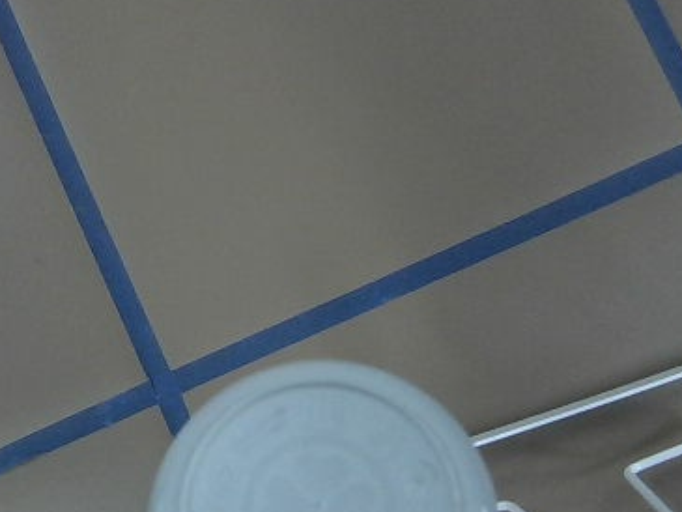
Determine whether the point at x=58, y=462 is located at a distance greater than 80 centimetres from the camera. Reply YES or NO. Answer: NO
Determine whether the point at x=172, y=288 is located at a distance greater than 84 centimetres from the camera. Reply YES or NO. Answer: NO
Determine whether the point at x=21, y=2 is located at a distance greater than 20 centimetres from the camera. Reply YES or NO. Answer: YES
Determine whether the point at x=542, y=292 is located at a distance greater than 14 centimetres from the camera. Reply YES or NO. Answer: YES
